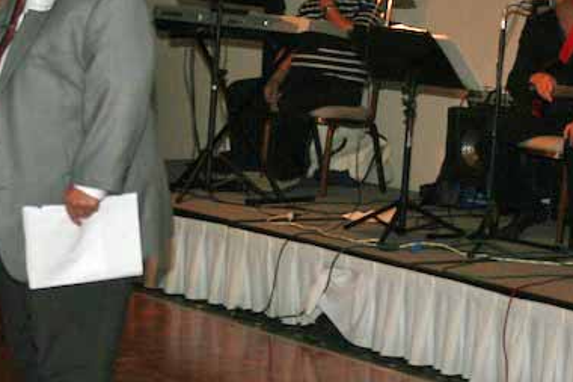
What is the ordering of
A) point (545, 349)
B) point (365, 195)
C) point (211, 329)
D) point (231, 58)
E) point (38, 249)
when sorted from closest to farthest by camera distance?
point (38, 249), point (545, 349), point (211, 329), point (365, 195), point (231, 58)

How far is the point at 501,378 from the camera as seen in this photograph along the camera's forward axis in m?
5.73

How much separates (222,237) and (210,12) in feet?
3.33

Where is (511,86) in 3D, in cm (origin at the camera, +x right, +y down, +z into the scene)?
(97, -45, 683)

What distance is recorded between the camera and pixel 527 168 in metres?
7.31

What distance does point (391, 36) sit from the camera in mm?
6213

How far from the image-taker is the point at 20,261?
142 inches

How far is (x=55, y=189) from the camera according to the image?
360 cm

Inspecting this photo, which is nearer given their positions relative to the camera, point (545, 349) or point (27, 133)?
point (27, 133)

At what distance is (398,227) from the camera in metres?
6.68

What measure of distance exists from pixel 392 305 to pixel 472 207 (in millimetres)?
1897

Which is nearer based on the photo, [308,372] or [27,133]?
[27,133]

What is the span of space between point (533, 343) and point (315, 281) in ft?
3.91

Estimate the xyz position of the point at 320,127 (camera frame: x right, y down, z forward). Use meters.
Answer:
(0.20, -0.36, 9.18)

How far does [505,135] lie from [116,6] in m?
3.68

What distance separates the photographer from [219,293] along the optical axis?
23.2ft

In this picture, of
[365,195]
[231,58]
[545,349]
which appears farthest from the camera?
[231,58]

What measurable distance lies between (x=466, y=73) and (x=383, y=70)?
0.33 m

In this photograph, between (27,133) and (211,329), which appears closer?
(27,133)

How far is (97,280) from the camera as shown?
11.8 feet

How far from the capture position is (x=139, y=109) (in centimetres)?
356

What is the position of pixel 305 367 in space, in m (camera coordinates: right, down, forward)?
(0.07, 0.66, 5.96)

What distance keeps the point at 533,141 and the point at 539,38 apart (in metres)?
0.47
